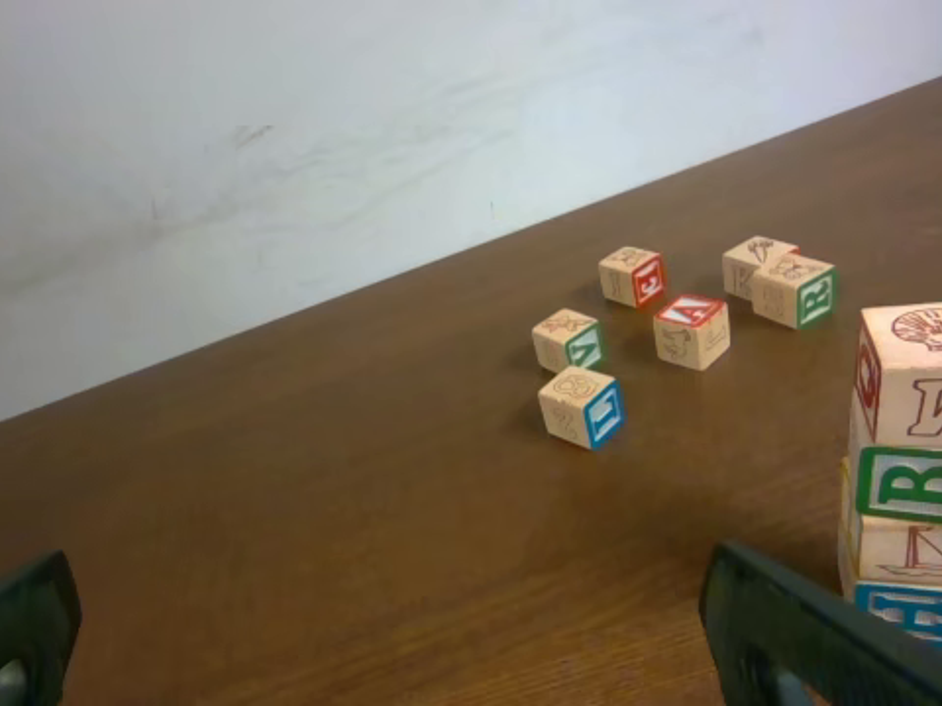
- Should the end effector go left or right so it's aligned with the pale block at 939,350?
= right
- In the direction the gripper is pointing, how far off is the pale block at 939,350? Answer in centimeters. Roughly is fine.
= 8
